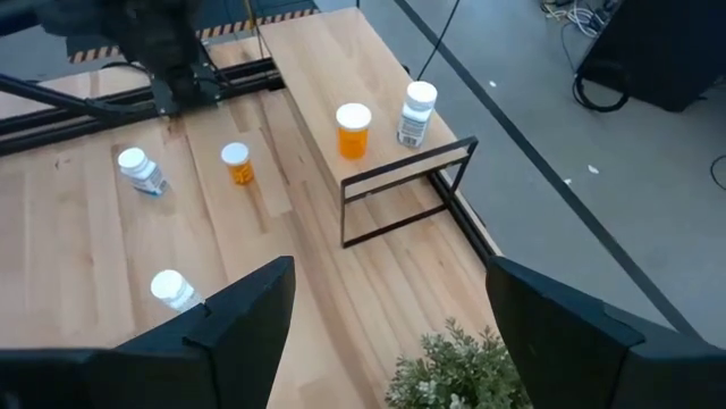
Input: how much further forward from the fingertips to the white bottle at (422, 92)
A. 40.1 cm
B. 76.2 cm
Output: A.
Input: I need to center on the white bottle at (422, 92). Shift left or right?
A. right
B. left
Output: A.
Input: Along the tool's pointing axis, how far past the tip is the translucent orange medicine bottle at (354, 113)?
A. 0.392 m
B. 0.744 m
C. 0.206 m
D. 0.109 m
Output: A.
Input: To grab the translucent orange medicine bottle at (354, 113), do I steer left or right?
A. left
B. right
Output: A.
